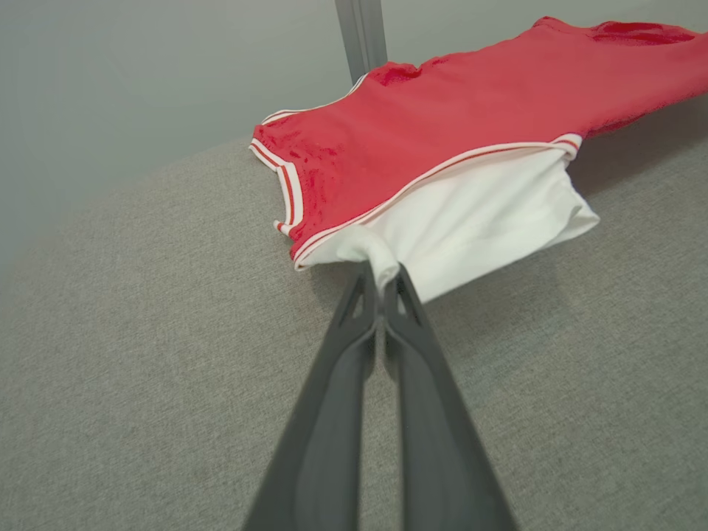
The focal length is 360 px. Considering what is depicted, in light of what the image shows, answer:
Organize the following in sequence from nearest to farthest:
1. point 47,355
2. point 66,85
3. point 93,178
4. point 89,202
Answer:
point 47,355 → point 89,202 → point 66,85 → point 93,178

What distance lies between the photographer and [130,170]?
2.226 feet

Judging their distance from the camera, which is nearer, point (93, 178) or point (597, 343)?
point (597, 343)

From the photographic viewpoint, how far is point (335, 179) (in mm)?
285

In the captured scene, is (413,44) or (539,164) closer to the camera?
(539,164)

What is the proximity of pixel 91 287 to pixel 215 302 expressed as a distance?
125 mm

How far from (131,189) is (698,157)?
20.58 inches

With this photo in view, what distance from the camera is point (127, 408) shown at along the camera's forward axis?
221 millimetres

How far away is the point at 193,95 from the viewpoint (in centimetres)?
63.5

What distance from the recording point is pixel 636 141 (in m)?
0.271

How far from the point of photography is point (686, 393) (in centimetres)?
17.3

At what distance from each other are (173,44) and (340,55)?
28.9 cm

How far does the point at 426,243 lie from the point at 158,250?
0.247 m

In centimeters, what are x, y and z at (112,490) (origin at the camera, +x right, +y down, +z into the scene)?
(-12.9, 12.0, 19.4)

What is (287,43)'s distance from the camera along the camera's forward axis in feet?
2.072

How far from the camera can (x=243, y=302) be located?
251mm

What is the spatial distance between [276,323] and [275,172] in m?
0.164

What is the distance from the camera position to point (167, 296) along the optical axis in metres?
0.270

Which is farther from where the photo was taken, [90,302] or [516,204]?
[90,302]

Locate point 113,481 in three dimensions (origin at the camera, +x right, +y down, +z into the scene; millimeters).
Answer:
(-130, 117, 197)

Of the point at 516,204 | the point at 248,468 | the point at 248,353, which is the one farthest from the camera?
the point at 248,353

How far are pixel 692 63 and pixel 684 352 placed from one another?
9.81 inches

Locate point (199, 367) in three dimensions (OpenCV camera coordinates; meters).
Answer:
(-0.095, 0.063, 0.228)
